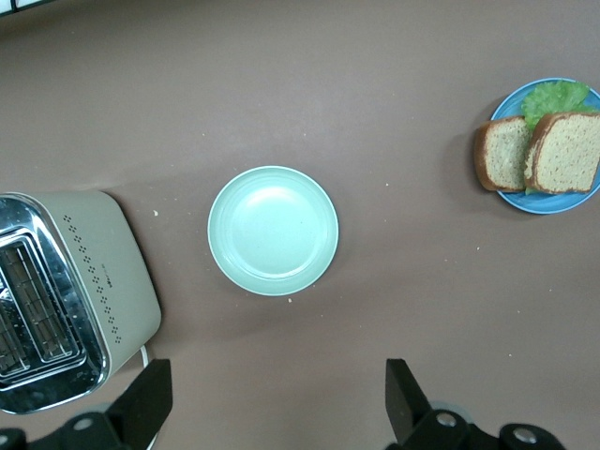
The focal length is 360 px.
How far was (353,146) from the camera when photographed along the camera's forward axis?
555 millimetres

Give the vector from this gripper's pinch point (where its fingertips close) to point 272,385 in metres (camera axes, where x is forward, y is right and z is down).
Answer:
(0.440, -0.041, 0.200)

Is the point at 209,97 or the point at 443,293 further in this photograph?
the point at 443,293

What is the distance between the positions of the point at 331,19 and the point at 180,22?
223mm

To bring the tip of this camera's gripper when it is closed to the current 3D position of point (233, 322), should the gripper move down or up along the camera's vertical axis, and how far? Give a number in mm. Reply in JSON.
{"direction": "down", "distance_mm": 89}

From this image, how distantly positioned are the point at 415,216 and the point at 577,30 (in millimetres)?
358

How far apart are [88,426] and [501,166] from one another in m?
0.554

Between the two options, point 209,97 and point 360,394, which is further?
point 360,394

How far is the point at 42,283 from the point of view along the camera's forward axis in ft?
1.303

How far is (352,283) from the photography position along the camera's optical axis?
583 mm

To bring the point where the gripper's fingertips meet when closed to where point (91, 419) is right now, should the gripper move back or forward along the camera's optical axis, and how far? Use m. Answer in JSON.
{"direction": "back", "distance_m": 0.059}

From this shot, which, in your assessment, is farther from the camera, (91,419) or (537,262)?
(537,262)

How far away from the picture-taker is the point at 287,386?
0.605 meters

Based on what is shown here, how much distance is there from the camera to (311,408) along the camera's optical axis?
2.000 ft

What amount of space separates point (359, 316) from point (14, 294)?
45.9 centimetres

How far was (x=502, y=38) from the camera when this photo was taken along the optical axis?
535 millimetres

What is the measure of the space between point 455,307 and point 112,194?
1.885 ft

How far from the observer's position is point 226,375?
0.602 meters

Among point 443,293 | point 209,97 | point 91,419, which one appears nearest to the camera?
point 91,419

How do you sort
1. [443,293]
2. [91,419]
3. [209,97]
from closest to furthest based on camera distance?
1. [91,419]
2. [209,97]
3. [443,293]

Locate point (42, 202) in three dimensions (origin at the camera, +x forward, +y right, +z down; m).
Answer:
(0.401, -0.290, -0.029)

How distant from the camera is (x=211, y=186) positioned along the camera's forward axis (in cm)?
56.3

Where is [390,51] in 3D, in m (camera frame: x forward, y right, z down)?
(0.538, 0.130, -0.265)

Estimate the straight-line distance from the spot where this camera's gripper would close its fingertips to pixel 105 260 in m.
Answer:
0.387

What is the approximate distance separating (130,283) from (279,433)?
0.356m

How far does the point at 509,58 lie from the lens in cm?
53.9

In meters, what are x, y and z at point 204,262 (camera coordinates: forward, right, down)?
(0.579, -0.156, 0.054)
